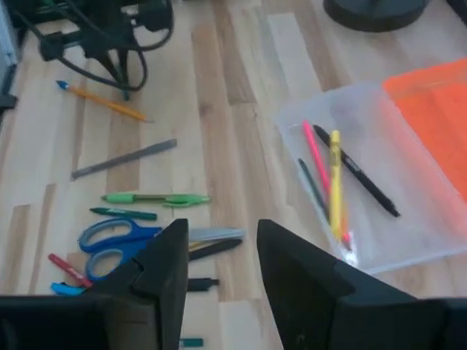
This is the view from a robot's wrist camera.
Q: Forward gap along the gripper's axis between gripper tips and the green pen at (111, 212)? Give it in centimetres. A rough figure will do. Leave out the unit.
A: 26
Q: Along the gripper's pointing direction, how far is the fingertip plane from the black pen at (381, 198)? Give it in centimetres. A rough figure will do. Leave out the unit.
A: 22
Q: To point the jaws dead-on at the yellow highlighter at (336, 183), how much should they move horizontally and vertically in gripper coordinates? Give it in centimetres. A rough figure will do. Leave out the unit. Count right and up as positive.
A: (+15, -7)
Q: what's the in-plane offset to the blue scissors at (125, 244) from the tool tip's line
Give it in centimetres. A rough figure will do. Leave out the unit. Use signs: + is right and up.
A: (-9, -15)
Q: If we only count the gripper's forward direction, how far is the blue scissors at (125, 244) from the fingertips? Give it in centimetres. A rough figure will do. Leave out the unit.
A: 22
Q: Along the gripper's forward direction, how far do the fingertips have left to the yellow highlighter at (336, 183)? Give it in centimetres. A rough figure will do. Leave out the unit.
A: 23
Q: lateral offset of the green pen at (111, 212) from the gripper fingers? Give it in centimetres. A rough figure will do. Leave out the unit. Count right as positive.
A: -11
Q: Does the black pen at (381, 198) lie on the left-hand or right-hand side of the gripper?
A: right
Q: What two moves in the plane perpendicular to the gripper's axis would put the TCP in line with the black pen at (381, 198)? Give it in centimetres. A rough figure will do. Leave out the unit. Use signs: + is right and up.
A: (+20, -9)
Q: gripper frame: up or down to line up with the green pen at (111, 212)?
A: down
